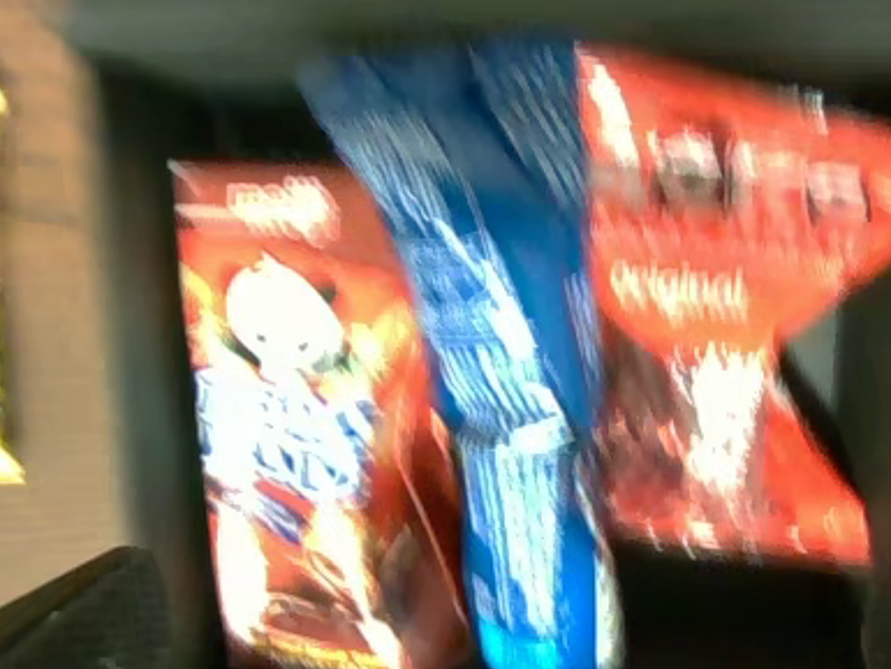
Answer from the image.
What is the fingertip distance to the dark container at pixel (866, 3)? Give it in cm. Answer in a sentence. The dark container is located 13.0 cm from the end effector's fingertips.
How far to the left or right of where the gripper is pointing is the blue packet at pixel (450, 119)? Give it in cm. Answer in a sentence. The arm's lateral step to align the jaws with the blue packet is 1.2 cm to the left.
In the picture from the camera on the wrist, what's the up/down difference between the blue packet and the gripper's direction line? Give it in cm. Answer in a sentence. Aligning the fingers with the blue packet, as seen in the wrist camera, takes a vertical move of 4.2 cm up.
How far forward is the blue packet, measured from the fingertips along where the gripper points? Give it in cm. Answer in a sentence. Along the gripper's pointing direction, the blue packet lies ahead of the fingertips by 8.6 cm.
